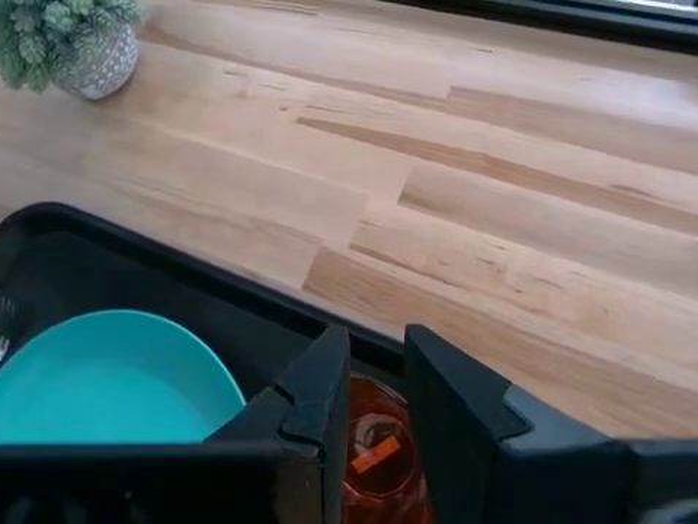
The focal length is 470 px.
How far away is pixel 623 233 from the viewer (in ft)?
1.102

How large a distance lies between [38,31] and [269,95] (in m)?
0.189

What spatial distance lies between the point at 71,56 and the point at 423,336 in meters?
0.422

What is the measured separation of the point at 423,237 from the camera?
0.363 meters

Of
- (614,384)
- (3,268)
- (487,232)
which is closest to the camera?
(614,384)

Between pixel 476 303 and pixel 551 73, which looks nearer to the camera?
pixel 476 303

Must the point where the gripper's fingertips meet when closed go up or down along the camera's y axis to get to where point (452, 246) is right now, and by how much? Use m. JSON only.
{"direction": "up", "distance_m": 0.030}

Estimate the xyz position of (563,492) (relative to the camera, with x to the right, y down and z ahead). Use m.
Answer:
(0.021, 0.023, 0.048)

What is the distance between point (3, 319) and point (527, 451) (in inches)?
19.21

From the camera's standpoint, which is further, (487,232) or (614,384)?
(487,232)

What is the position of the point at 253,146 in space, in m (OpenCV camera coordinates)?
(-0.084, -0.102, 0.417)

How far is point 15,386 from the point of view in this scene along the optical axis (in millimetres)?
361

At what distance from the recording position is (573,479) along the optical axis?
46 millimetres

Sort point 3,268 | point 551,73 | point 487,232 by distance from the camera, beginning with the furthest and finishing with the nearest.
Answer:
point 3,268 > point 551,73 > point 487,232

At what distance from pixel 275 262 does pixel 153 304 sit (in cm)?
10.9

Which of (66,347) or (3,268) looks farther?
(3,268)

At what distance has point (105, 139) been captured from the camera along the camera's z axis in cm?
45.3

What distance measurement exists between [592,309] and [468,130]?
164mm

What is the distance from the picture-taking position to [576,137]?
1.188ft

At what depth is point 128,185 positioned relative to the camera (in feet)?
1.416

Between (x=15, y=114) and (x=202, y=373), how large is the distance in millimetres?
374

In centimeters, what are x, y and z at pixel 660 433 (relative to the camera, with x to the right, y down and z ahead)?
(19.4, 10.7, 29.8)

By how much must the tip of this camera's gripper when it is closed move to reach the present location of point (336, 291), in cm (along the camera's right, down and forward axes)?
(-1.7, 0.4, 25.5)

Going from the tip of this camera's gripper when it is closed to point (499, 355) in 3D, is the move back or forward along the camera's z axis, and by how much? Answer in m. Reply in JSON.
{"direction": "forward", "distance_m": 0.219}

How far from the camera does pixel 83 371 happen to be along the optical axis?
37.1cm

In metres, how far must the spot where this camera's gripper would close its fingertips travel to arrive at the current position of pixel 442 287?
0.248

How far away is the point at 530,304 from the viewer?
1.097 ft
